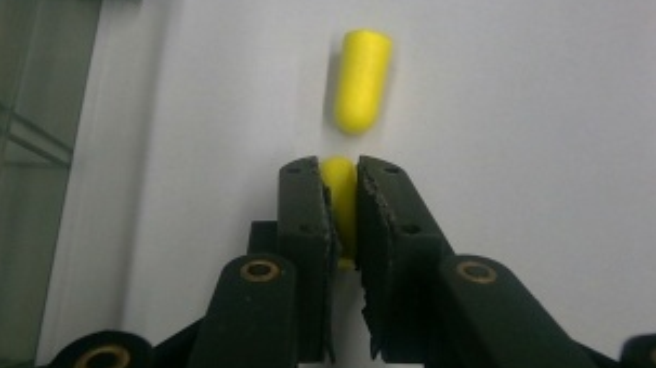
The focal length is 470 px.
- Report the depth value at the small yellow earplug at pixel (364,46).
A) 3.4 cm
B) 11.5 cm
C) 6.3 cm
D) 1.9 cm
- B
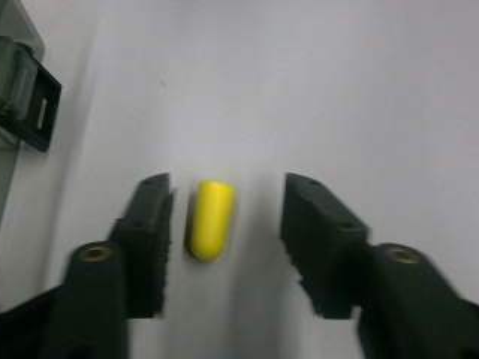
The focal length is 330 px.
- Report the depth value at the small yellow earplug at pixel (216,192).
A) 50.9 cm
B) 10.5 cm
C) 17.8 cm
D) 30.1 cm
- B
